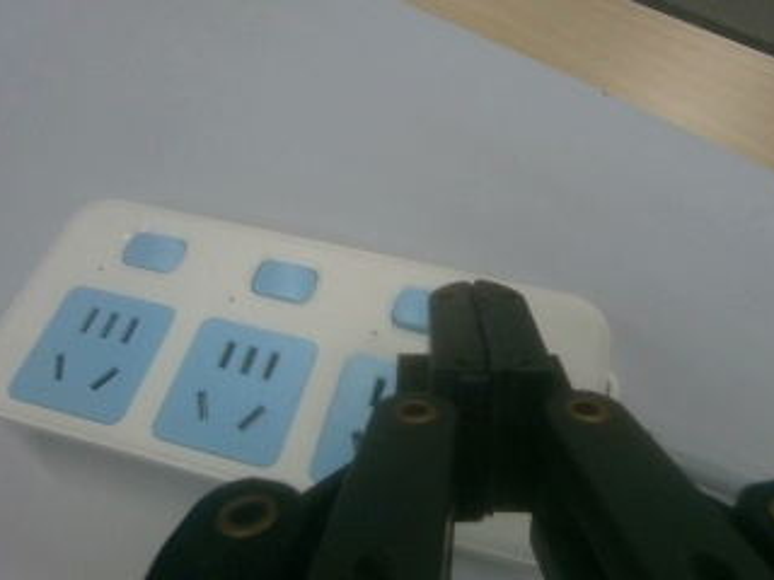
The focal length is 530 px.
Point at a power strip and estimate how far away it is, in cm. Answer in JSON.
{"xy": [197, 344], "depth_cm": 14.3}
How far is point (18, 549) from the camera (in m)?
0.146
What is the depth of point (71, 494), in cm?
15.3
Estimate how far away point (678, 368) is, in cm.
17.0
